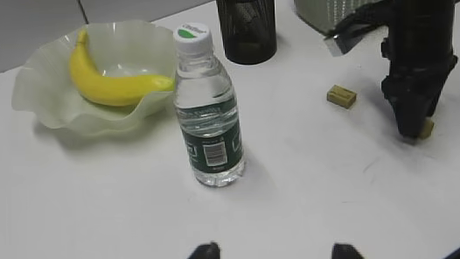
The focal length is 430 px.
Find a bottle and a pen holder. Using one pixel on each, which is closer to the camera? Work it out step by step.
Bottle: pixel (205, 107), depth ≈ 37.2 cm
Pen holder: pixel (247, 17), depth ≈ 55.3 cm
Depths: 37.2 < 55.3
Closer: bottle
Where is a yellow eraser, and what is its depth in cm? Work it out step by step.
Location: (342, 96)
Opposite edges: (329, 91), (354, 102)
Size in the image = √((354 - 329)² + (102 - 91)²) = 27 px
Actual size ≈ 3.4 cm
Depth = focal length × actual size / size in the image = 430 × 3.4 / 27 = 54.1 cm
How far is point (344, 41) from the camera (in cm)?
44.8
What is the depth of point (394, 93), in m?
0.431
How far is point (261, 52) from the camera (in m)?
0.594
